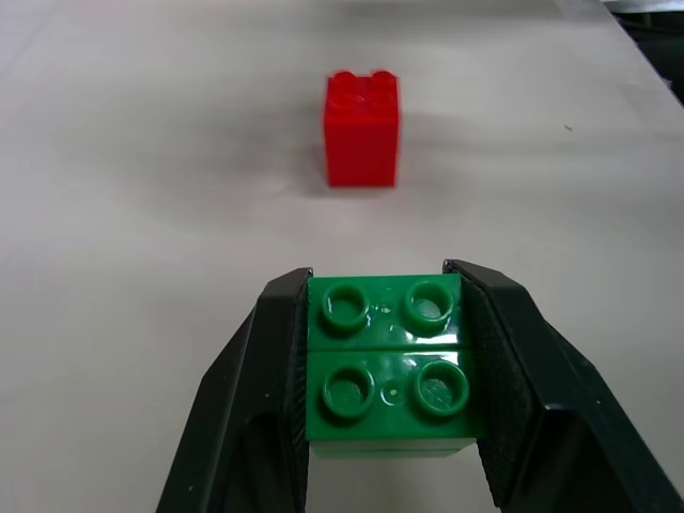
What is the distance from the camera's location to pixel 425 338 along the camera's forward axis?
0.085 m

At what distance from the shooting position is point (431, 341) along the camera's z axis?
0.085 m

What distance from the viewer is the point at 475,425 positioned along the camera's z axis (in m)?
0.076

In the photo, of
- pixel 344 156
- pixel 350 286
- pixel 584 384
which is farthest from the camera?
pixel 344 156

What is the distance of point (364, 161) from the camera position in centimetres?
17.9

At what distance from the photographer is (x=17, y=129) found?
0.727 ft

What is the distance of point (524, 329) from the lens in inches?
2.70

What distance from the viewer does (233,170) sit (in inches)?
7.71

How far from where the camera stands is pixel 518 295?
0.253 ft

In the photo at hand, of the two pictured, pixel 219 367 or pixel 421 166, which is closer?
pixel 219 367

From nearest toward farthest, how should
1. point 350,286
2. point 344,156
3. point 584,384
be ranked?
point 584,384
point 350,286
point 344,156

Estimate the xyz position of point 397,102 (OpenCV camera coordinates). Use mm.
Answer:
(21, -61, 168)

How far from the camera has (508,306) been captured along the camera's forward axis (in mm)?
74

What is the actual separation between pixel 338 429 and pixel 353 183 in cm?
12.7

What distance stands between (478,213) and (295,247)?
0.252ft

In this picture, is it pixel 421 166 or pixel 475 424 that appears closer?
pixel 475 424

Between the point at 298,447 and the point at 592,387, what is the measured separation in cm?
4.6

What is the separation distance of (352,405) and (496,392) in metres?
0.026

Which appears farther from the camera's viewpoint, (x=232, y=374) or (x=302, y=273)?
(x=302, y=273)

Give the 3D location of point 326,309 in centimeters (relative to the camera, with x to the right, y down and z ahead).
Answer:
(-0.4, 1.1, 8.6)

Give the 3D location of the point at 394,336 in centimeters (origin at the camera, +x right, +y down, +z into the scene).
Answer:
(1.0, 1.7, 8.6)

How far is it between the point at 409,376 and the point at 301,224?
107 mm
